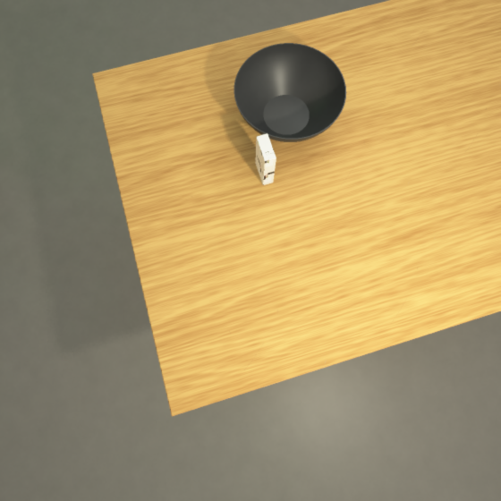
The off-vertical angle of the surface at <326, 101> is 41 deg.
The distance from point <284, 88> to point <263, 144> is 249 mm.
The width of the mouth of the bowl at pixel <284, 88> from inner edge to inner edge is 250 mm.
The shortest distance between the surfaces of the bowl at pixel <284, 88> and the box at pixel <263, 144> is 8 mm.
